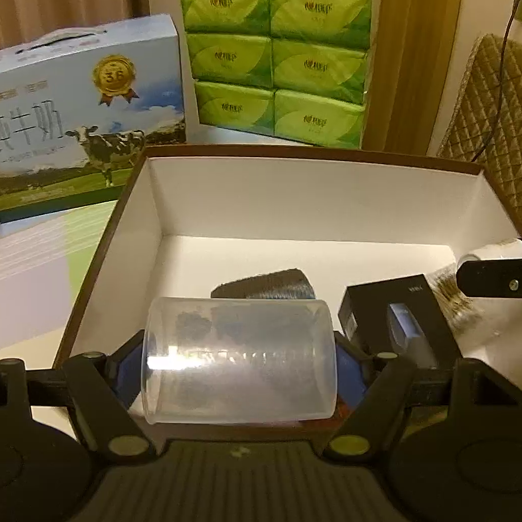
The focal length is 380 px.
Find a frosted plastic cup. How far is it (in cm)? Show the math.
Location: (220, 361)
Opposite edges: (142, 360), (335, 360)
Span in pixels = 335 - 142 = 193 px
Physical span ≈ 6.6 cm
Depth = focal length × physical span / span in pixels = 380 × 6.6 / 193 = 13.0 cm
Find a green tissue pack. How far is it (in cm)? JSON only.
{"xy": [220, 57], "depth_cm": 49.0}
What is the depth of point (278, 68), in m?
0.473
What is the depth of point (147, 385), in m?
0.120
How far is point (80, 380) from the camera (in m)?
0.083
